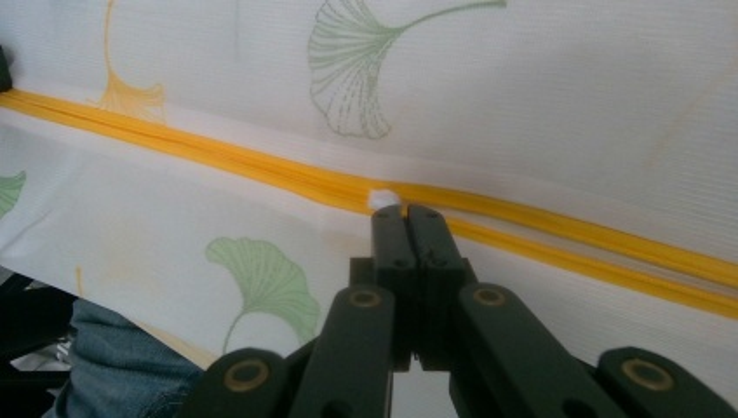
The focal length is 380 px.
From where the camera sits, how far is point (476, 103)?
113 millimetres

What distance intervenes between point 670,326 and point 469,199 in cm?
6.5

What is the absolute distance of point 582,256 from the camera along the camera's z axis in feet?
0.36

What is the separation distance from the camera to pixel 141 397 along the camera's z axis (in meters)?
0.24

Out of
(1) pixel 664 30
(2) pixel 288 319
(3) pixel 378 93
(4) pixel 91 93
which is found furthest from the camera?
(4) pixel 91 93

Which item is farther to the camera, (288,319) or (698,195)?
(288,319)

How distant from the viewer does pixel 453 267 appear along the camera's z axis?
0.241ft

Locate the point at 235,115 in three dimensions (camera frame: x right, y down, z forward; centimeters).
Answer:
(-5.2, -3.6, 14.8)

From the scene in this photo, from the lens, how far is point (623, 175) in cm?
10.3

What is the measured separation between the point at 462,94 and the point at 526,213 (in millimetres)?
41

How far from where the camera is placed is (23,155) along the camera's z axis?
201 mm

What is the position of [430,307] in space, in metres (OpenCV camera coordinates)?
(0.012, 0.019, 0.075)

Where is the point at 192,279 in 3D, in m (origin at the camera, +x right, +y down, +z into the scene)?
(-0.077, 0.031, 0.165)

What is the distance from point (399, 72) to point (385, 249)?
0.07 meters

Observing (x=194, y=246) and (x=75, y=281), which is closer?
(x=194, y=246)

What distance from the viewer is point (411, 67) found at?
119 mm

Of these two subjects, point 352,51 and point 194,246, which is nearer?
point 352,51

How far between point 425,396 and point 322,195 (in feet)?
0.24

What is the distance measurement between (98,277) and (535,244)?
0.664 ft

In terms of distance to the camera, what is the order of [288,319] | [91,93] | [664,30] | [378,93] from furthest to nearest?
[91,93], [288,319], [378,93], [664,30]

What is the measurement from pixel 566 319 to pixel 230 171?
0.418ft

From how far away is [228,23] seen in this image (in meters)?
0.14

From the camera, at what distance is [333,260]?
0.456 ft
